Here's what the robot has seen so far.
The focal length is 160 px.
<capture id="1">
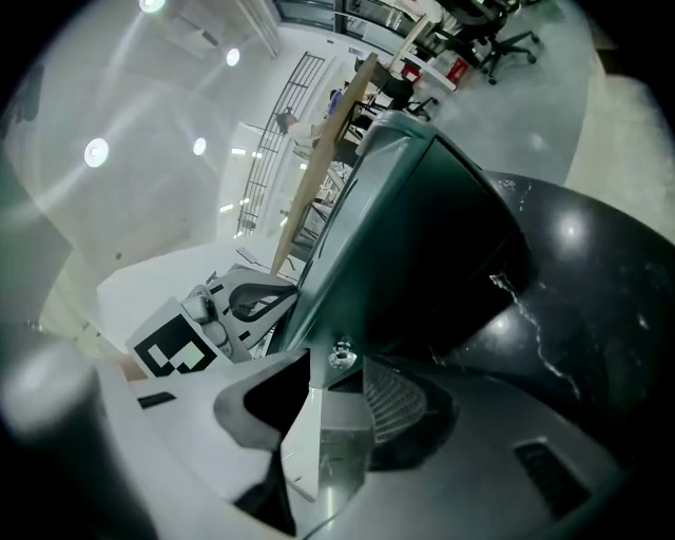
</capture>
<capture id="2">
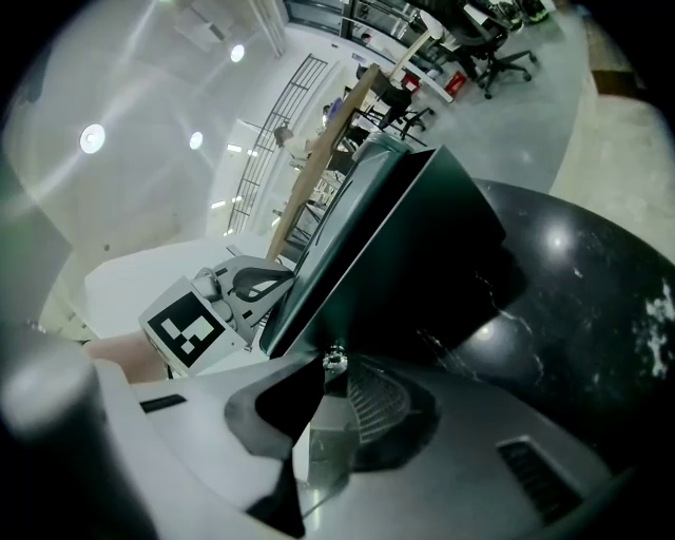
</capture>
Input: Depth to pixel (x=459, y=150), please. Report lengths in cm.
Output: 85.4
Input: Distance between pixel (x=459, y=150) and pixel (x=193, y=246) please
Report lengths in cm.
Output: 418.1
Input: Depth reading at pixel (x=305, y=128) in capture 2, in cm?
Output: 397.2
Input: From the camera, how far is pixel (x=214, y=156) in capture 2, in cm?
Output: 402.0
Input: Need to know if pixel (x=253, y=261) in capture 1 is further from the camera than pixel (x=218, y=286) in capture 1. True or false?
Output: true
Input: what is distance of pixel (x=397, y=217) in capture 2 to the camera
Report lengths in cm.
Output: 6.6
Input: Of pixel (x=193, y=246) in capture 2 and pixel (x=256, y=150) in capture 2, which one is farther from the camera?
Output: pixel (x=256, y=150) in capture 2
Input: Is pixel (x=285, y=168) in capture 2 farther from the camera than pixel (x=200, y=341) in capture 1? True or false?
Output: true
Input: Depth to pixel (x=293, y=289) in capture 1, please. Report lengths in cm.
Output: 22.1
